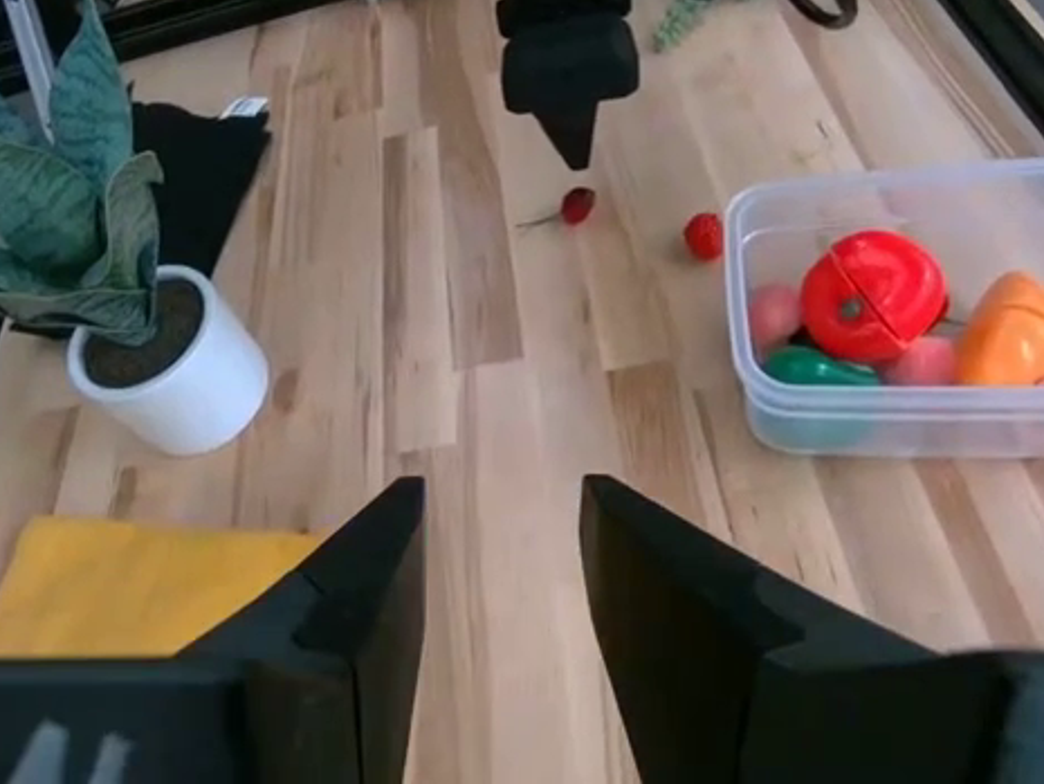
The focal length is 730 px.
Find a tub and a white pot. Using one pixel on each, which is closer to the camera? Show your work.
Tub: at (935, 313), depth ≈ 32.6 cm
White pot: at (171, 369), depth ≈ 39.7 cm
Depths: 32.6 < 39.7
Answer: tub
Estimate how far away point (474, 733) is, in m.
0.34
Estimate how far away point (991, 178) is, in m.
0.33
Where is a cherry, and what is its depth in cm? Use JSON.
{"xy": [578, 205], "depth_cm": 47.2}
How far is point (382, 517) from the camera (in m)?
0.09
